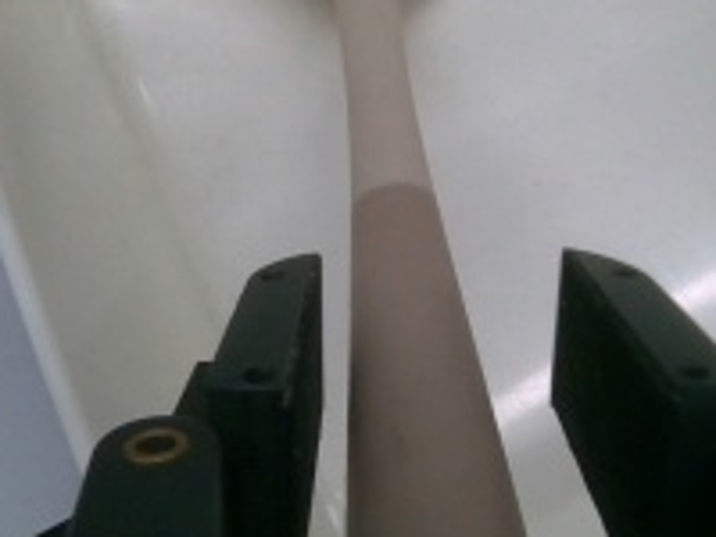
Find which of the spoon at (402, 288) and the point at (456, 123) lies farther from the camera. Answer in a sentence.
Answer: Measured from the camera, the farther of the spoon at (402, 288) and the point at (456, 123) is the point at (456, 123).
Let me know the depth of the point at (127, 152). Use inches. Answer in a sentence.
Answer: In this image, the depth of the point at (127, 152) is roughly 8.1 inches.
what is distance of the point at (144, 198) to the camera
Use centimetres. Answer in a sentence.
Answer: The z-distance from the camera to the point at (144, 198) is 20.1 centimetres.
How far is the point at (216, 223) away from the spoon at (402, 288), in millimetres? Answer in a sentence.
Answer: In the real scene, the point at (216, 223) and the spoon at (402, 288) are separated by 111 millimetres, point to point.
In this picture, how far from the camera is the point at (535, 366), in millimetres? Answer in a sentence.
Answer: The distance between the lens and the point at (535, 366) is 186 millimetres.
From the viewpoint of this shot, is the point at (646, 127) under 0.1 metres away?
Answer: no
